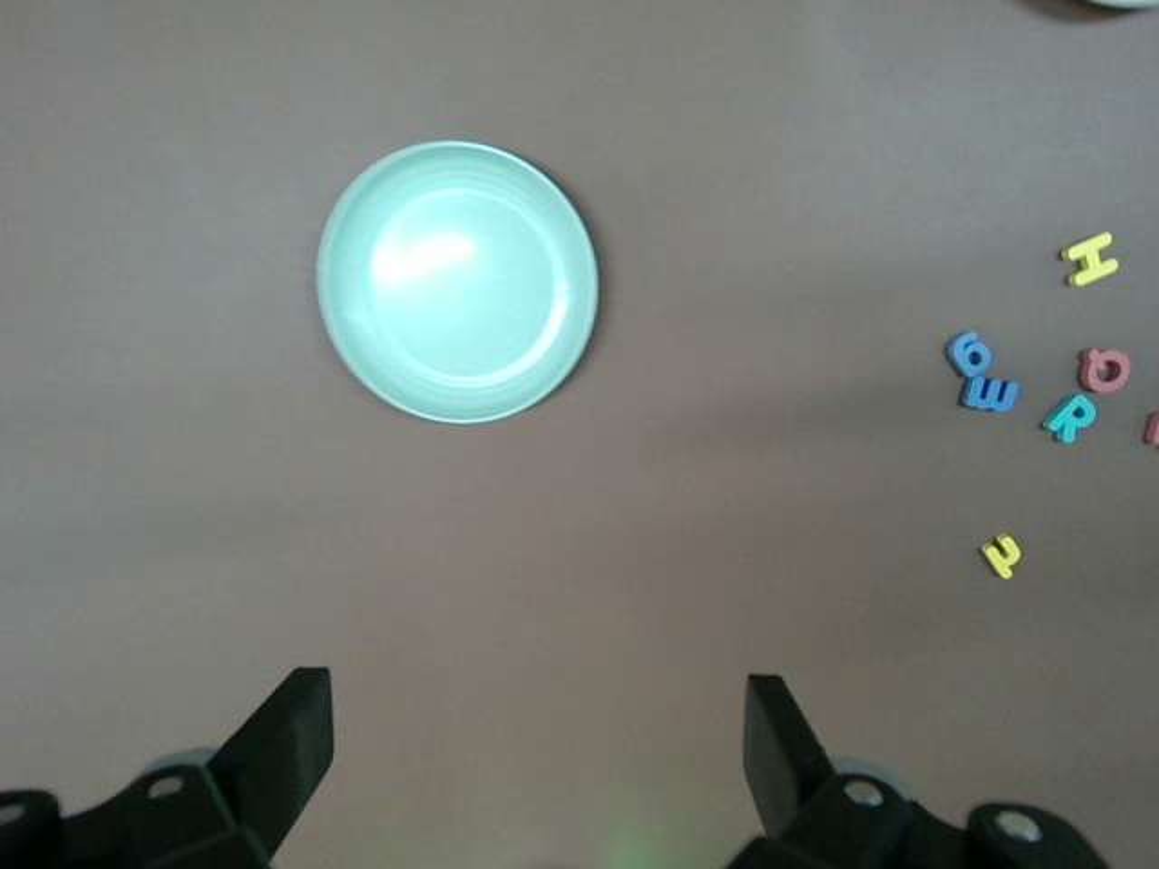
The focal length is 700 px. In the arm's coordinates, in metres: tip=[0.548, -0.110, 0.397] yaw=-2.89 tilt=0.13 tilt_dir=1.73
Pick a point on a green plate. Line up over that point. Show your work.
Green plate: at (460, 281)
Where the gripper would land: (577, 409)
Error right in the picture ≈ -0.084 m
Error up in the picture ≈ 0.100 m
Picture right, in the arm's axes = (cos(yaw), sin(yaw)) = (cos(-2.89), sin(-2.89)) = (-0.969, -0.249)
Picture up, in the arm's axes = (-sin(yaw), cos(yaw)) = (0.249, -0.969)
Move = error right × picture right + error up × picture up = -0.084 × (-0.969, -0.249) + 0.100 × (0.249, -0.969) = (0.106, -0.076) m
Goal = tip + move = (0.548, -0.110) + (0.106, -0.076) = (0.654, -0.186) m
Length of the move = √(0.106² + (-0.076)²) = 0.130 m
Lined up already (within 0.02 m)? 0.130 ≥ 0.02, so no
